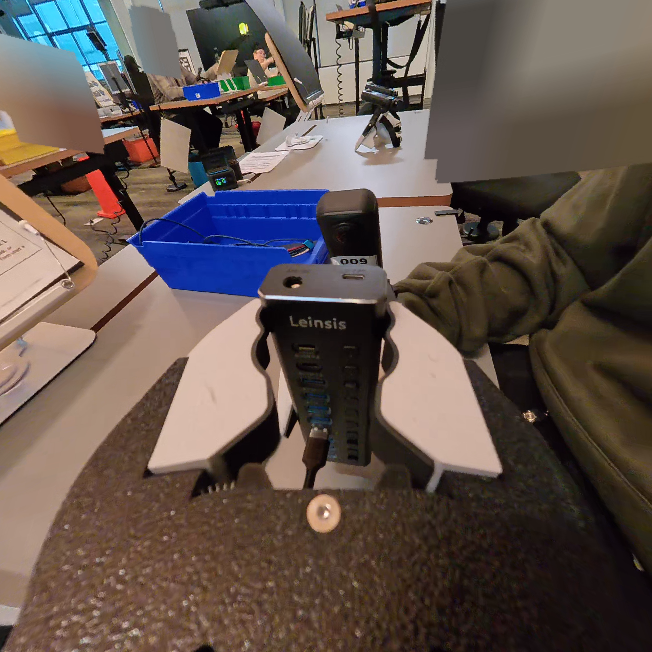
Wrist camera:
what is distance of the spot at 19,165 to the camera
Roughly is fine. 4 ft
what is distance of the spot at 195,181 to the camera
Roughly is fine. 11 ft
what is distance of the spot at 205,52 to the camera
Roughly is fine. 16 ft
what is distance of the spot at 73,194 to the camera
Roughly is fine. 12 ft
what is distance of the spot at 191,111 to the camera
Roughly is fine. 9 ft
